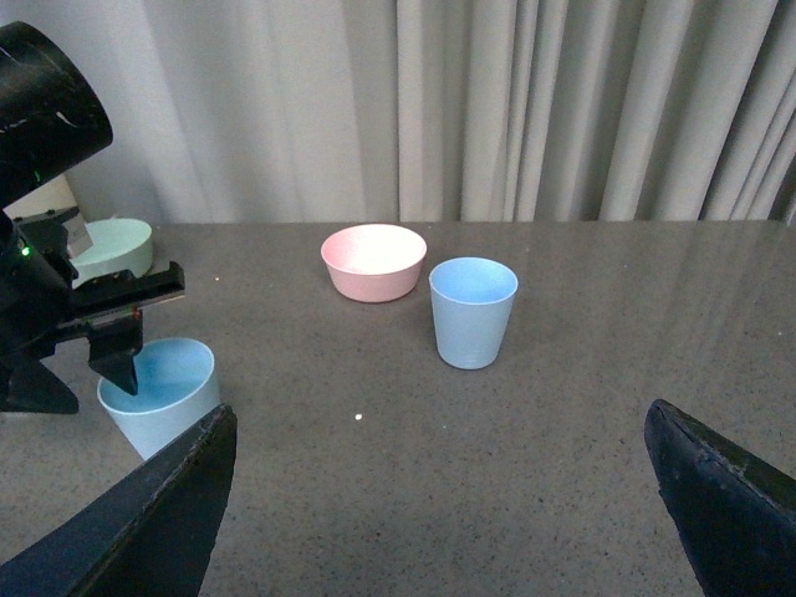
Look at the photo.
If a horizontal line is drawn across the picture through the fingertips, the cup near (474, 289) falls above it.
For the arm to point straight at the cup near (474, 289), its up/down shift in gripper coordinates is 15.7 centimetres down.
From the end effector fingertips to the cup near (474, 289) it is 38.5 centimetres.
